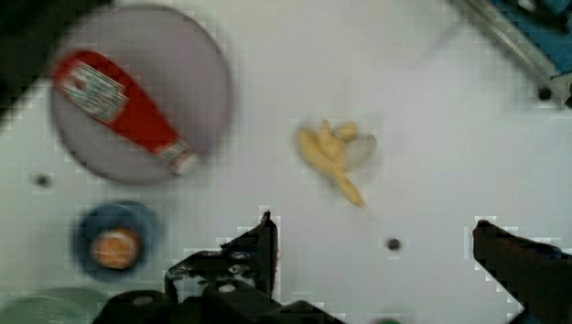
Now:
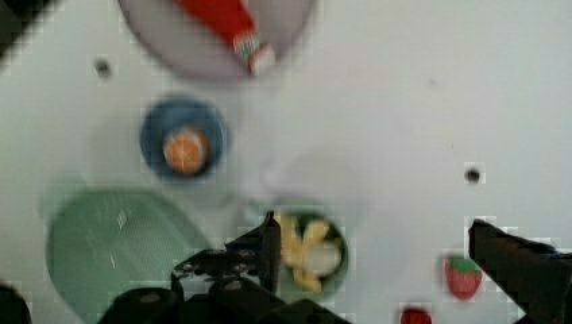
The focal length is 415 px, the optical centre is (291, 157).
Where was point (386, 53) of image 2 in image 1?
out of view
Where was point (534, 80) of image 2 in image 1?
out of view
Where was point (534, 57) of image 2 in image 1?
out of view
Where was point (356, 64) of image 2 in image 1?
out of view
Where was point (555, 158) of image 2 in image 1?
out of view
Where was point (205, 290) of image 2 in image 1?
on the gripper
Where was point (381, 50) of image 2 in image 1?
out of view
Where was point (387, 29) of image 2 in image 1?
out of view
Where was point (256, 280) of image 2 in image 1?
on the gripper
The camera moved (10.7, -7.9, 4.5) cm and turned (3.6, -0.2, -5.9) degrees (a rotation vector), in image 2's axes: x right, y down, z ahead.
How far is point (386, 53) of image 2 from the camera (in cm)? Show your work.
Same point in image 1: out of view, so can't triangulate
Depth ~ 55.9 cm
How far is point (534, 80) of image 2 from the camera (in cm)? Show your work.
Same point in image 1: out of view, so can't triangulate
Depth ~ 56.0 cm
